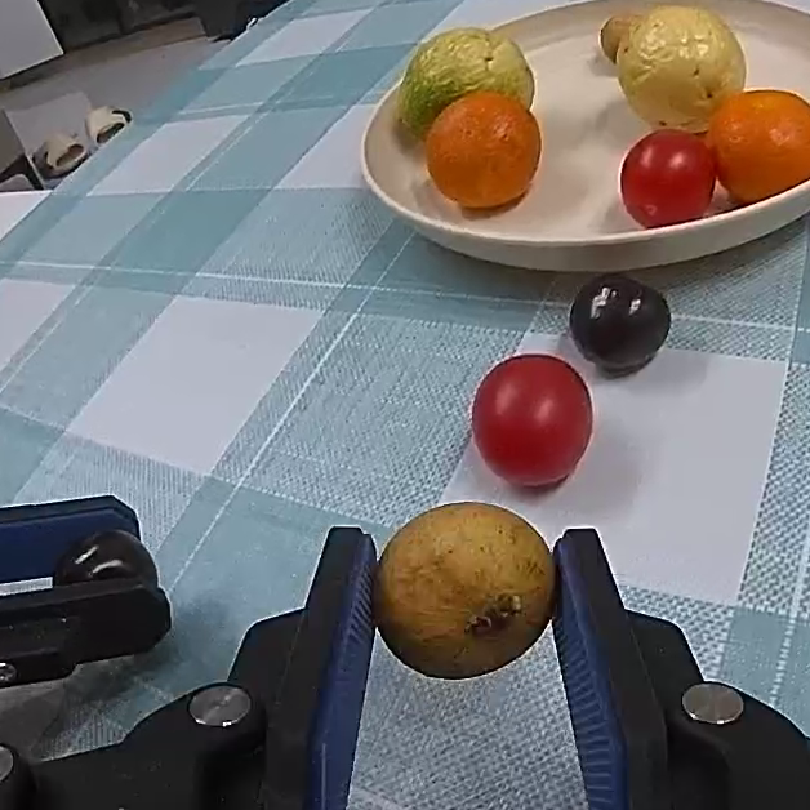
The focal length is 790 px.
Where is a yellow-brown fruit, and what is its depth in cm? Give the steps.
Pixel: (466, 591)
Endpoints: (464, 502), (464, 679)
Apparent span = 679 - 502 = 177 px
Real span ≈ 2.6 cm
Distance from the camera = focal length * real span / apparent span = 790 * 2.6 / 177 = 11.6 cm
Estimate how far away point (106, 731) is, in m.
0.17
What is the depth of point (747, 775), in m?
0.07
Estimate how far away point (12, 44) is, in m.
2.61
